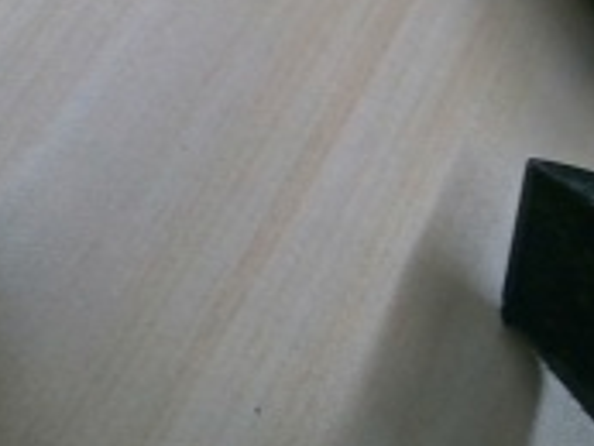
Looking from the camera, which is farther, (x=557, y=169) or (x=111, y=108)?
(x=111, y=108)

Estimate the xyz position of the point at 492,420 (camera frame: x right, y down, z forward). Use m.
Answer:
(0.025, 0.026, 0.109)

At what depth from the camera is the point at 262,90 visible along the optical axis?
4.74 inches

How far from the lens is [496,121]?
0.13 metres

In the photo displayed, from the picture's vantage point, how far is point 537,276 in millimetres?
93

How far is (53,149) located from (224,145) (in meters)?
0.03

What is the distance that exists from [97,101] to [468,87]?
60mm

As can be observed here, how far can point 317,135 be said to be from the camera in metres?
0.12

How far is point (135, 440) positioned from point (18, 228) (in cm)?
3.4

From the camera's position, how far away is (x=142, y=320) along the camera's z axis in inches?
4.10

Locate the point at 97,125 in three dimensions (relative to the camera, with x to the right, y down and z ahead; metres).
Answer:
(-0.031, -0.015, 0.113)

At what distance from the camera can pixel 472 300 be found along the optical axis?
0.11 meters

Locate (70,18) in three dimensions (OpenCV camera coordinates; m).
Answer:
(-0.038, -0.034, 0.119)

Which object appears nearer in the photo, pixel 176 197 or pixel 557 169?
pixel 557 169

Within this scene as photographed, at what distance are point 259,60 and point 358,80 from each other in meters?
0.02

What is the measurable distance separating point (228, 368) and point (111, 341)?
0.054 feet

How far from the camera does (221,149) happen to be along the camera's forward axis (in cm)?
11.6

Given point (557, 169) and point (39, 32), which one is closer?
point (557, 169)

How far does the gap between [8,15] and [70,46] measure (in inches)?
0.49

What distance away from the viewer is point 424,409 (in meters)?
0.11

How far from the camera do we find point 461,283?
4.53 inches
